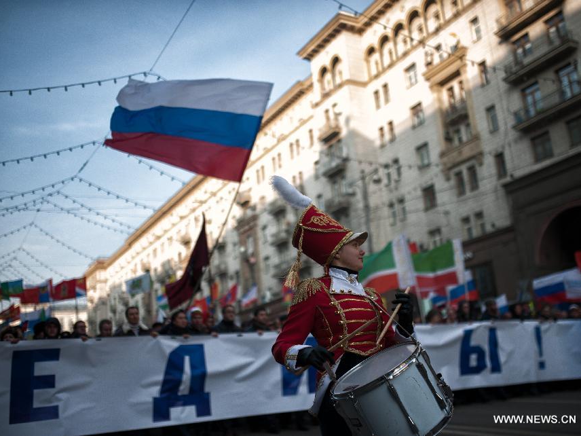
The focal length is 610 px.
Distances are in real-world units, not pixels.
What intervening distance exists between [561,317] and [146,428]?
9965mm

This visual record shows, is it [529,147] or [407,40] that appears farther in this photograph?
[407,40]

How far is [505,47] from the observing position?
29028 millimetres

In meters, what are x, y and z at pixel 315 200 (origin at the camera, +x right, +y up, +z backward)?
(1.80, 1.22, -42.99)

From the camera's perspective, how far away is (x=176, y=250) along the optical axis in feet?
226

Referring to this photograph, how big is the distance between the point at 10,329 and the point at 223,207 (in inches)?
1858

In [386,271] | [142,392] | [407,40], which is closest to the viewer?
[142,392]

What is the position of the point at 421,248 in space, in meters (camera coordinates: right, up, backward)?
(7.20, -1.69, -33.35)

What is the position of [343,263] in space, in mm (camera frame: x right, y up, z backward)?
(346, -297, -4003)

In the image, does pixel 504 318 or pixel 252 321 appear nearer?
pixel 252 321

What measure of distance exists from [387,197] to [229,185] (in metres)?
21.8

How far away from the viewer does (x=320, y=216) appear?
400 cm

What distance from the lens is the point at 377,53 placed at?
3908 centimetres

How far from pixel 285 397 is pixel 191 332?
5.87 ft

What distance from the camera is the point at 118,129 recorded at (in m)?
10.5

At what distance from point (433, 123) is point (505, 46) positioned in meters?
5.84

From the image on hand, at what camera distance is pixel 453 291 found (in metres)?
18.6

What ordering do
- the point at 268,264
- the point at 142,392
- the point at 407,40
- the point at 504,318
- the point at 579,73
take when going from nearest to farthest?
the point at 142,392 → the point at 504,318 → the point at 579,73 → the point at 407,40 → the point at 268,264

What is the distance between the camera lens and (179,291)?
42.2ft

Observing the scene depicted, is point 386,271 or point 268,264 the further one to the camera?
point 268,264

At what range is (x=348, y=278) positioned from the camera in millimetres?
4010

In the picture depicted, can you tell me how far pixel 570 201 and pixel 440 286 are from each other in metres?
10.4

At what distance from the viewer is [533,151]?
27510 mm
